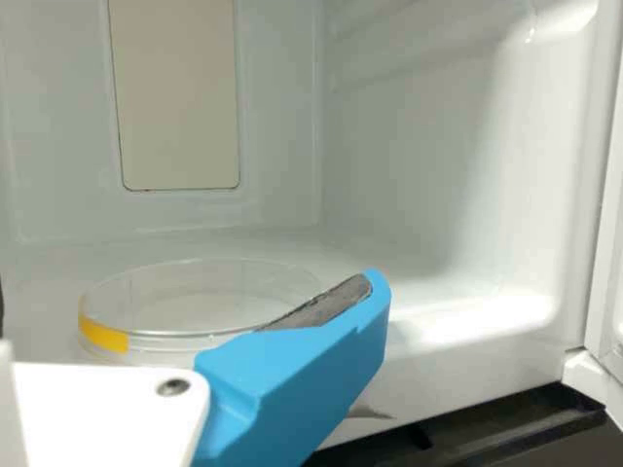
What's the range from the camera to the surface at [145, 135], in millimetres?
The distance between the lens and the surface at [145, 135] is 334 mm.
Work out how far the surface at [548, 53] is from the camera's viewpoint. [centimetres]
The camera is separated from the surface at [548, 53] by 17.1 cm.
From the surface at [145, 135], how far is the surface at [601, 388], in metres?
Straight-line distance, the surface at [145, 135] to the surface at [601, 388]: 0.319 m.
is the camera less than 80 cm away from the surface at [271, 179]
Yes.
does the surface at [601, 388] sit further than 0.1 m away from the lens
Yes.
